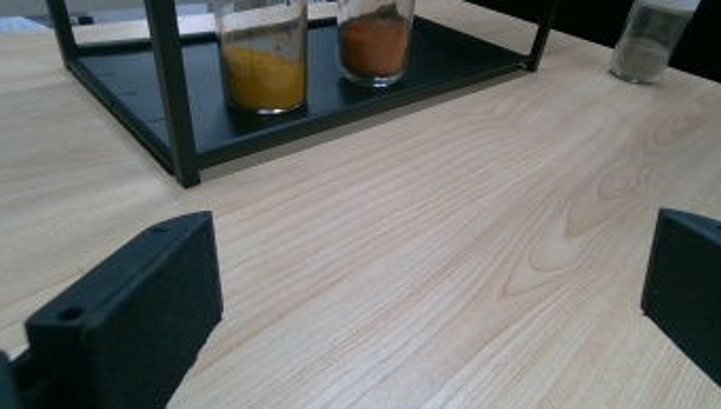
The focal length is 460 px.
Between pixel 633,283 and pixel 68,39, the lens is nearest to pixel 633,283.
The image puts pixel 686,131 at a depth of 16.3 in.
Looking through the camera, pixel 363,298 is about 8.7 in away.
